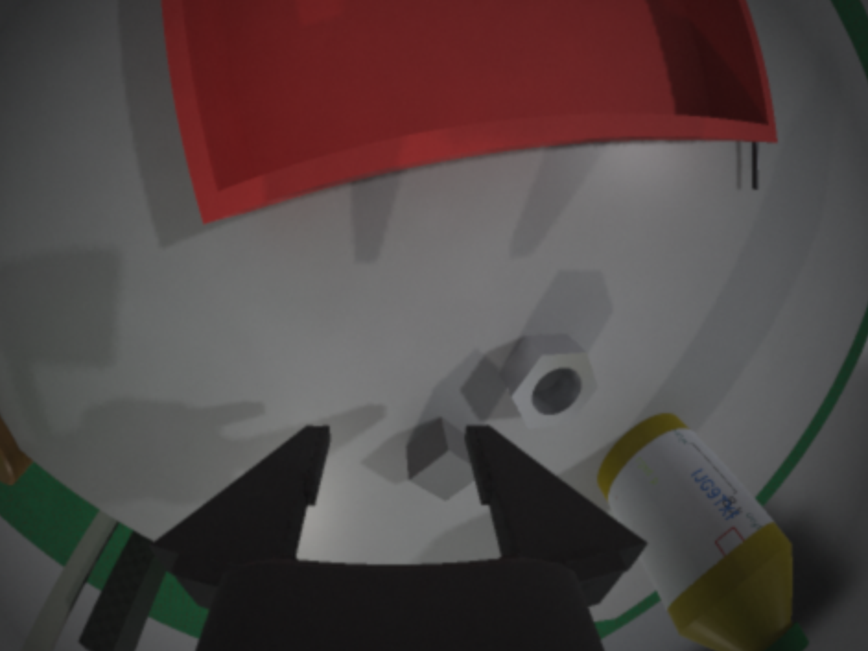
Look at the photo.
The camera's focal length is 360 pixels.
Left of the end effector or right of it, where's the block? right
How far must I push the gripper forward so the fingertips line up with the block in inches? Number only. 0.5
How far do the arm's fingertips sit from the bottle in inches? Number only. 5.3
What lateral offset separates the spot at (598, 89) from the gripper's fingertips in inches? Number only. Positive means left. -2.8
